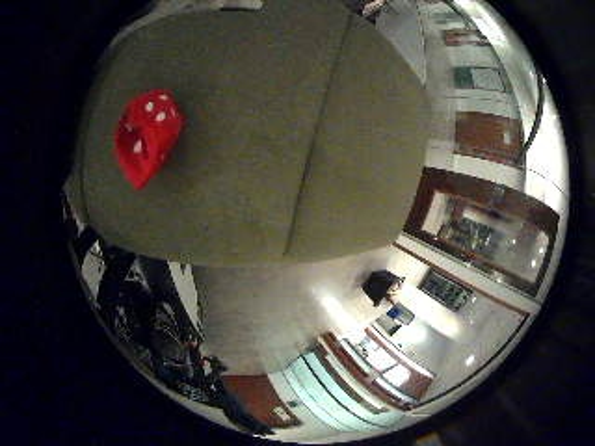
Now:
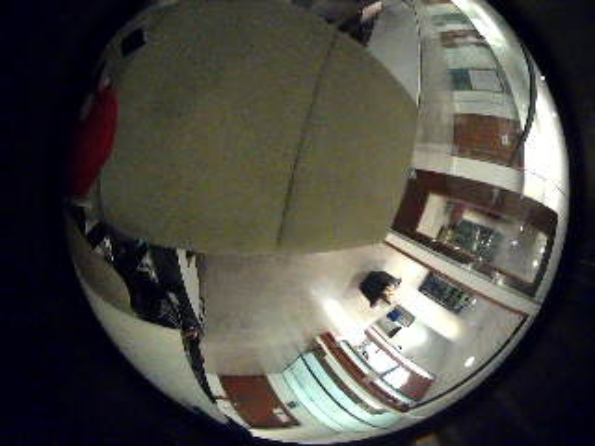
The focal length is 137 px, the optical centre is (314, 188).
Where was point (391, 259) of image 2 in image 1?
[393, 257]
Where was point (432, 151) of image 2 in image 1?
[432, 148]
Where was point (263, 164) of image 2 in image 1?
[269, 160]
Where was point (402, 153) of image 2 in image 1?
[417, 150]
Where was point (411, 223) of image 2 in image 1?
[418, 222]
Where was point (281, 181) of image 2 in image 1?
[291, 180]
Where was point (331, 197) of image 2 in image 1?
[345, 198]
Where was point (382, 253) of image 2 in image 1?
[385, 252]
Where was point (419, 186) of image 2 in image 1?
[425, 184]
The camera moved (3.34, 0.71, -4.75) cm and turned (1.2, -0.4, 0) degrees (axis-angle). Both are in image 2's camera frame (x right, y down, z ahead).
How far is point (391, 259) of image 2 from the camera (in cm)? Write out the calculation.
In image 1: (393, 257)
Lens distortion: too large to triangulate
Estimated depth: about 176.5 cm
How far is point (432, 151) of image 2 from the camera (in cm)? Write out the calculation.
In image 1: (432, 148)
Lens distortion: too large to triangulate
Estimated depth: about 125.4 cm
